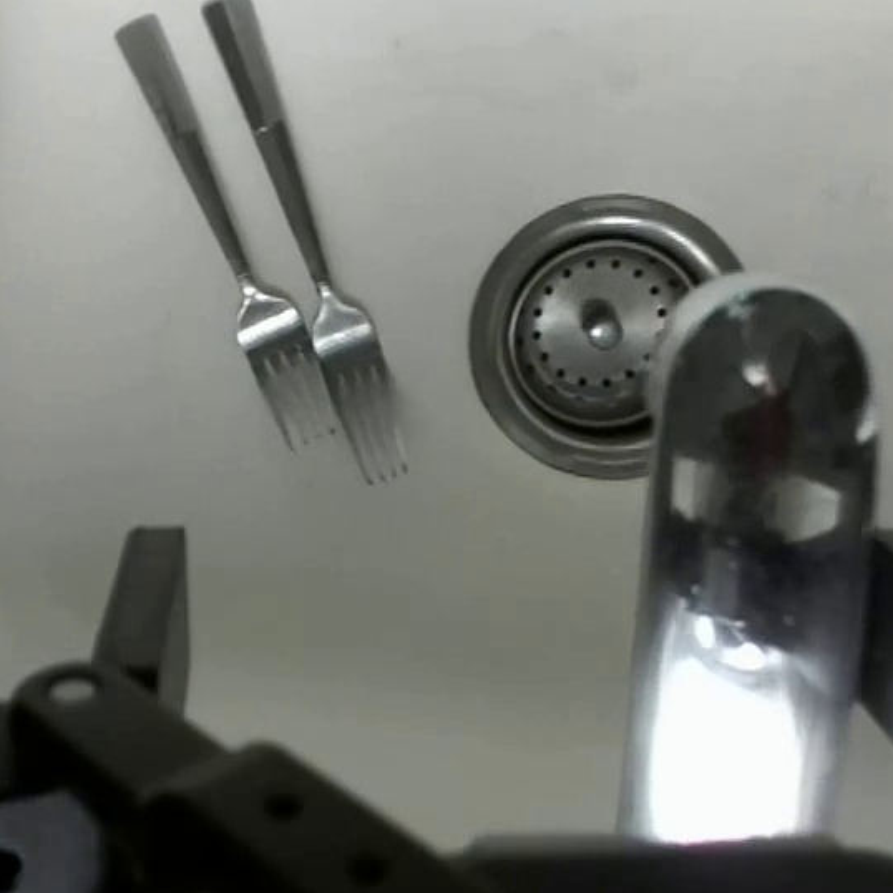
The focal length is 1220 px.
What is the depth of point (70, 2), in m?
0.502
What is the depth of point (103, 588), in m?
0.524
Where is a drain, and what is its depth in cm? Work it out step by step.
Location: (590, 278)
Edge pixels: (529, 450), (645, 198)
Span in the image = √((645 − 529)² + (450 − 198)²) = 277 px
Real span ≈ 11.1 cm
Depth = focal length × real span / span in the image = 1220 × 11.1 / 277 = 48.9 cm
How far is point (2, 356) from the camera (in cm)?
51.5
